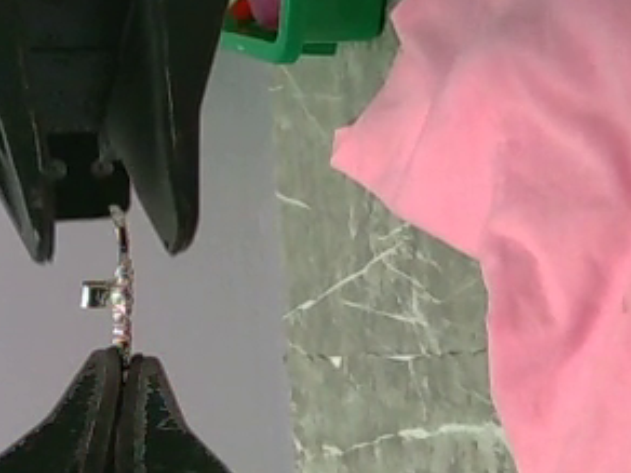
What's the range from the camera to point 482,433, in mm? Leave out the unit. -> 397
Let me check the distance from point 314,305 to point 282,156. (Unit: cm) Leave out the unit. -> 12.0
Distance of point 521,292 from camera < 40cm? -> yes
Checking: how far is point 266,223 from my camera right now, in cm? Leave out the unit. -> 64.9
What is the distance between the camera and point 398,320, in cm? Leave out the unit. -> 46.9
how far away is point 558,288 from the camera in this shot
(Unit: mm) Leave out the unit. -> 325
